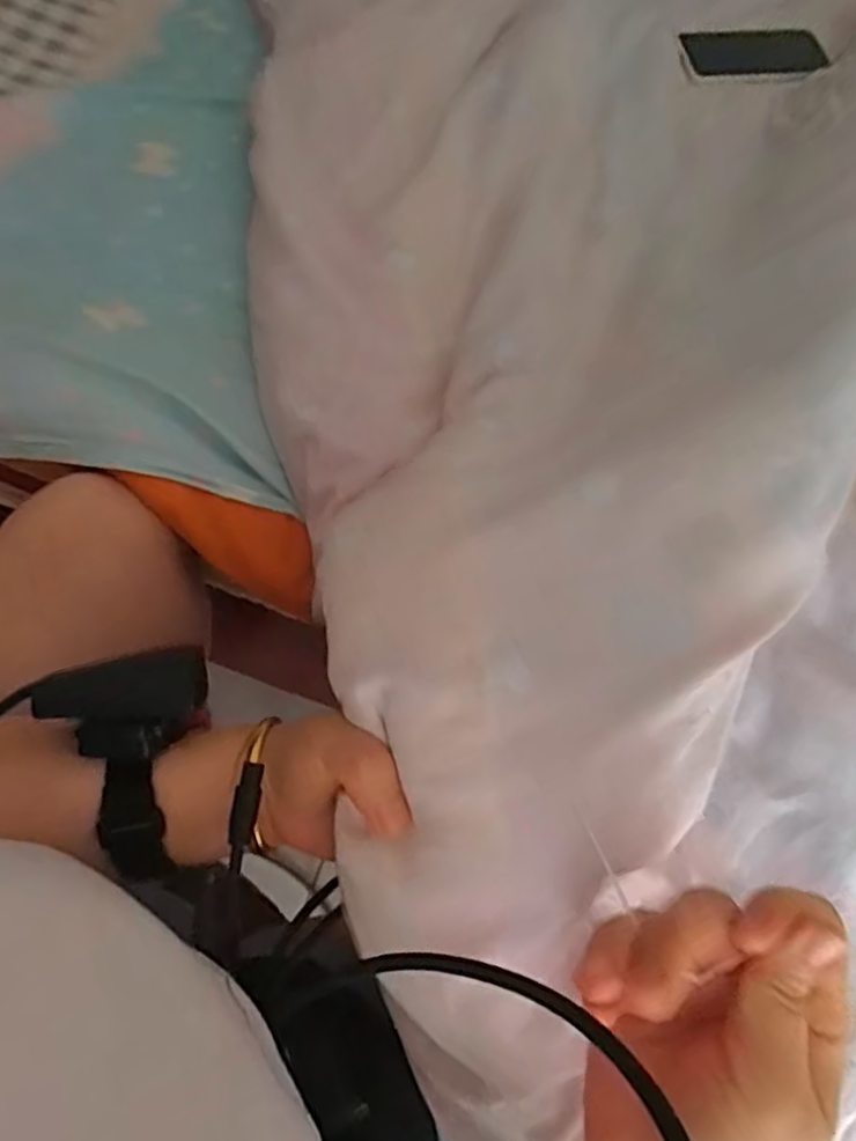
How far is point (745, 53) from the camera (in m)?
0.769
